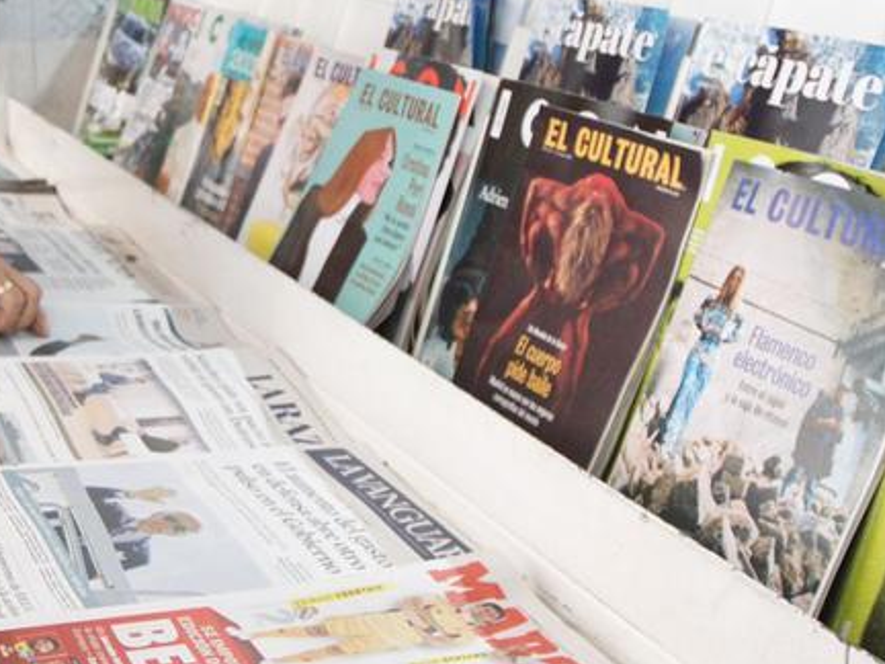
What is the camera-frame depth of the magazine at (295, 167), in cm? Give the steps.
Edges: (342, 54), (247, 249)
Actual span across the view: about 26.2 cm
Span in the image = sqrt((342 - 247)^2 + (249 - 54)^2) = 217 px
Focal length: about 1480 px
Depth = focal length * actual span / span in the image = 1480 * 26.2 / 217 = 178.7 cm
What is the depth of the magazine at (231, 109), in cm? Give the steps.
Edges: (255, 21), (200, 217)
Actual span across the view: about 27.5 cm
Span in the image = sqrt((255 - 200)^2 + (217 - 21)^2) = 204 px
Depth = focal length * actual span / span in the image = 1480 * 27.5 / 204 = 199.5 cm
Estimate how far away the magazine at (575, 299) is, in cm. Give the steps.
Edges: (610, 122), (503, 417)
Actual span across the view: about 26.5 cm
Span in the image = sqrt((610 - 503)^2 + (417 - 122)^2) = 314 px
Depth = focal length * actual span / span in the image = 1480 * 26.5 / 314 = 124.9 cm
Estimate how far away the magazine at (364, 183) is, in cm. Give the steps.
Edges: (419, 82), (329, 303)
Actual span across the view: about 25.7 cm
Span in the image = sqrt((419 - 329)^2 + (303 - 82)^2) = 239 px
Depth = focal length * actual span / span in the image = 1480 * 25.7 / 239 = 159.1 cm
